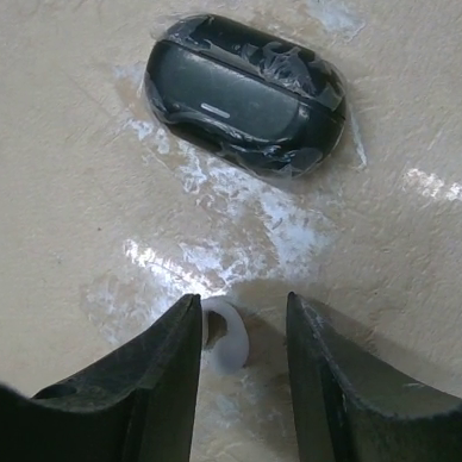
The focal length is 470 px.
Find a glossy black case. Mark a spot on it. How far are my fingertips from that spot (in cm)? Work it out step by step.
Where the fingertips would meet: at (242, 304), depth ≈ 14.9 cm
Glossy black case: at (238, 91), depth ≈ 13.3 cm
Ahead = object depth − fingertip depth = 13.3 − 14.9 = -1.6 cm
Right of the fingertips ≈ -0.1 cm
Down from the fingertips ≈ -6.3 cm
Straight-line distance = √(ahead² + right² + down²) = √((-1.6)² + (-0.1)² + (-6.3)²) = 6.5 cm
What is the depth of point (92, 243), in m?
0.182
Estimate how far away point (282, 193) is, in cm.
15.5
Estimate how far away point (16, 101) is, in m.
0.194
